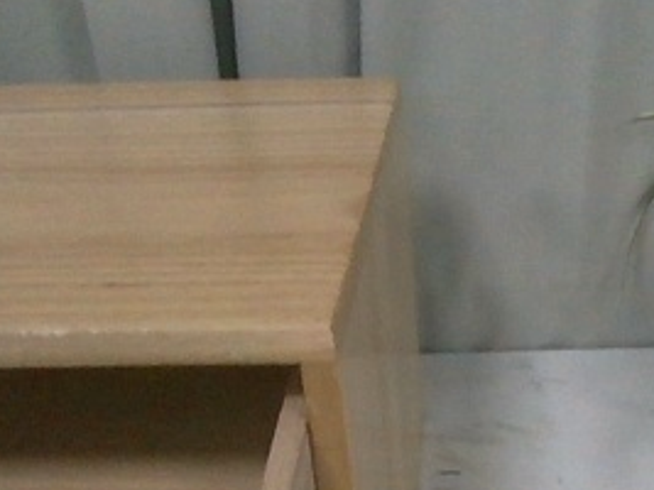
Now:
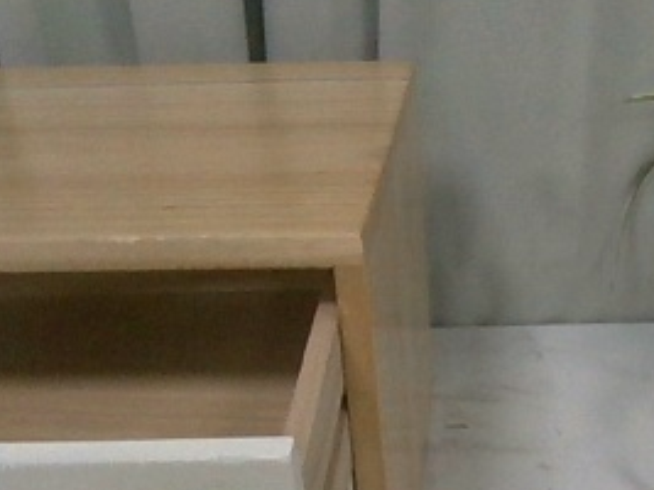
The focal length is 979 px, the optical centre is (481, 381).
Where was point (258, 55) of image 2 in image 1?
[228, 66]
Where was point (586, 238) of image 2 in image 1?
[589, 261]
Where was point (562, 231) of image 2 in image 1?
[563, 253]
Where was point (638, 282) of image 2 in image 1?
[644, 307]
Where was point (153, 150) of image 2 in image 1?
[99, 200]
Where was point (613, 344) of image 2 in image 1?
[618, 373]
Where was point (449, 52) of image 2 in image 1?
[440, 63]
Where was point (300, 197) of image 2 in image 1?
[263, 269]
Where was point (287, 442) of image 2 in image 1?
out of view
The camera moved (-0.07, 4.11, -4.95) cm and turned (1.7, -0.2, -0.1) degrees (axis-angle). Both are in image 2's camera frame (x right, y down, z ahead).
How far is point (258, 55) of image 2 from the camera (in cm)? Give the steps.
In image 1: (228, 66)
Lens distortion: small
Without the rotation = (228, 66) rotated by (-1.7, 0.2, 0.1) degrees = (234, 98)
Parallax in y = 98 − 55 = 43 px
Pixels from centre = 98 − 381 = -283 px
Depth = (focal length × move down − pixels from centre × move ahead) ÷ parallax = (979 × 4.11 − (-283) × (-4.95)) ÷ 43 = (4023.69 − 1400.85) ÷ 43 = 2622.84 ÷ 43 = 61.0 cm
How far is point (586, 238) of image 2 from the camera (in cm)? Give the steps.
In image 1: (589, 261)
Lens distortion: small
Without the rotation = (589, 261) rotated by (-1.7, 0.2, 0.1) degrees = (592, 291)
Parallax in y = 291 − 238 = 53 px
Pixels from centre = 291 − 381 = -90 px
Depth = (focal length × move down − pixels from centre × move ahead) ÷ parallax = (979 × 4.11 − (-90) × (-4.95)) ÷ 53 = (4023.69 − 445.5) ÷ 53 = 3578.19 ÷ 53 = 67.5 cm
